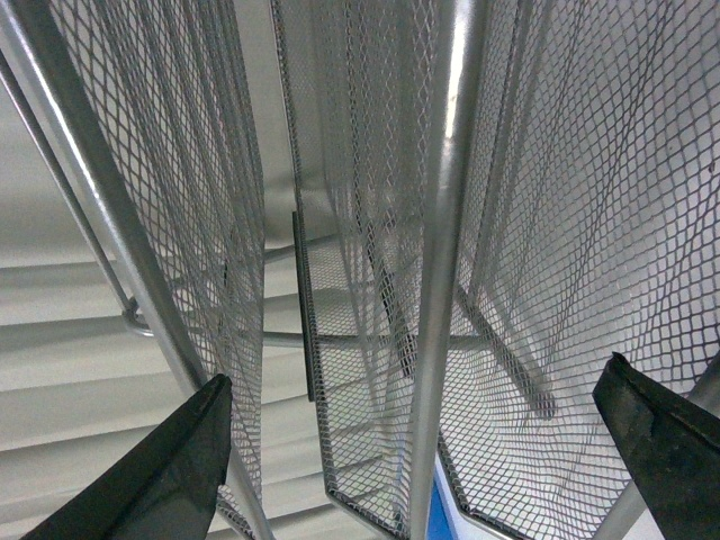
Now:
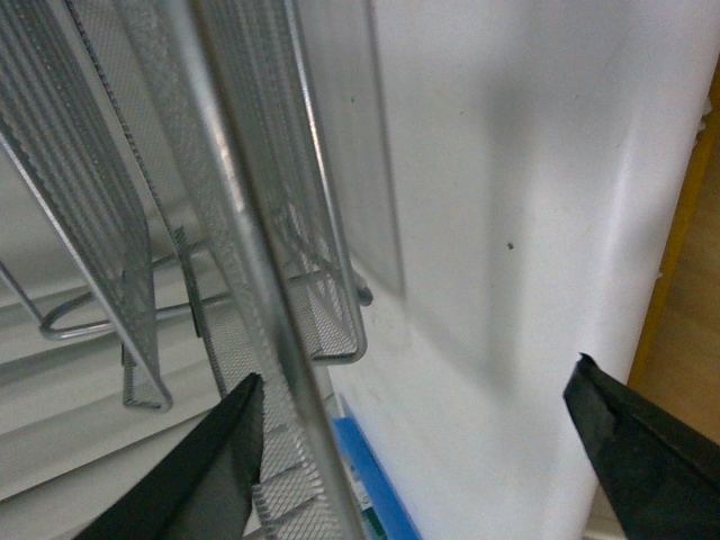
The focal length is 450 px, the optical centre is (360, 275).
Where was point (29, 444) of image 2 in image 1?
[98, 402]
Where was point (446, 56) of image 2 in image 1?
out of view
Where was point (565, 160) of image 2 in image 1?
out of view
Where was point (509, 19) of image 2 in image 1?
out of view
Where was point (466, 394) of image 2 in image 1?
out of view
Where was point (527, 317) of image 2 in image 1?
out of view
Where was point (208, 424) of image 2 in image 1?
on the gripper
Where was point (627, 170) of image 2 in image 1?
out of view
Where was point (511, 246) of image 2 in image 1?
out of view
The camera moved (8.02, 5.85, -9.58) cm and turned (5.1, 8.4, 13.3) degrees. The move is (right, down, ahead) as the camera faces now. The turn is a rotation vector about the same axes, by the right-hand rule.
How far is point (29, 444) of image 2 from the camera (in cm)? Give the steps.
Same point in image 1: (98, 402)
Lens distortion: small
Corrected for the turn = (98, 402) rotated by (-5.1, -8.4, -13.3) degrees = (37, 536)
Shift in y = 536 - 444 = 92 px
Pixels from centre = 536 - 275 = 261 px
Depth = (focal length · move down - pixels from centre · move ahead) / shift = (450 · 5.85 - 261 · (-9.58)) / 92 = (2632.5 - (-2500.38)) / 92 = 5132.88 / 92 = 55.8 cm
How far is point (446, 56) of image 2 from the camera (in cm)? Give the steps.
Same point in image 1: out of view, so can't triangulate
Depth ≈ 16.1 cm
